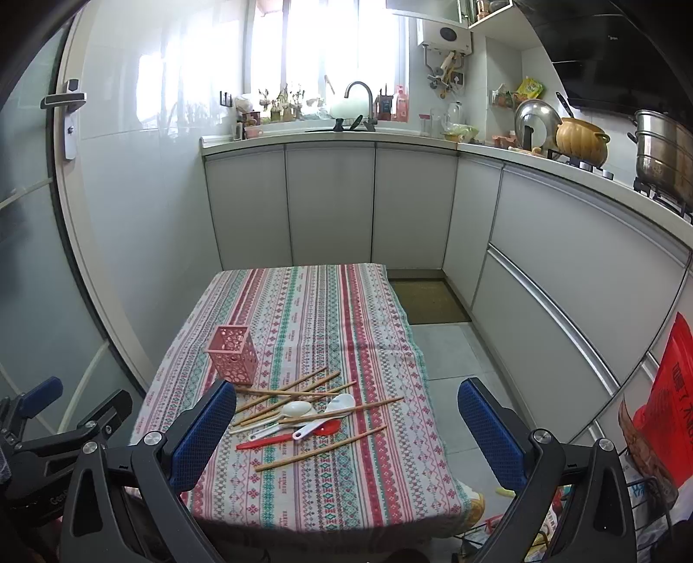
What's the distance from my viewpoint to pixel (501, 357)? Around 86.8cm.
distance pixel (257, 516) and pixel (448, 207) Around 139.6cm.
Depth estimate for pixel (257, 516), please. Around 29.1cm.
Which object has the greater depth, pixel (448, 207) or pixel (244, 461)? Pixel (448, 207).
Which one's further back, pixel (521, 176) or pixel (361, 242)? Pixel (361, 242).
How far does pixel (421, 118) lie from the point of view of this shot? Around 138.7cm.
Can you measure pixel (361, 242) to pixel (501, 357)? Around 85.3cm.
